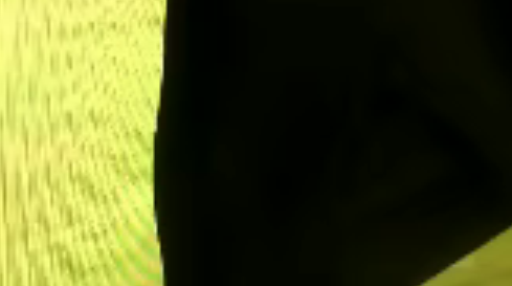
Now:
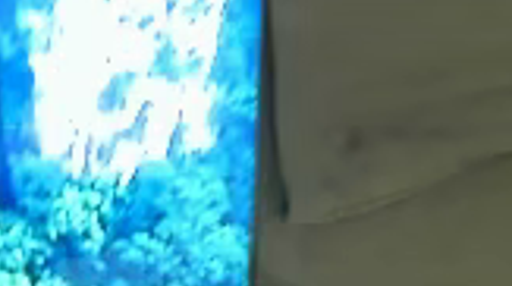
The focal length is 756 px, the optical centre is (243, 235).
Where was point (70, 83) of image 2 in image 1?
out of view
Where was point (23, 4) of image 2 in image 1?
out of view
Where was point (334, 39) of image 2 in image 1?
out of view
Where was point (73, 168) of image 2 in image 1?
out of view
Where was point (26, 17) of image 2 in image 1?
out of view
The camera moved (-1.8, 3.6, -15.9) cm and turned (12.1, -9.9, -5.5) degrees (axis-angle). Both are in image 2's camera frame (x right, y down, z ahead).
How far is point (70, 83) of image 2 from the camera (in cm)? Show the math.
Match in image 1: out of view, so can't triangulate
Depth by eye ≈ 31.8 cm
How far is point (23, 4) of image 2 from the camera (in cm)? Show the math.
Match in image 1: out of view, so can't triangulate
Depth by eye ≈ 30.9 cm
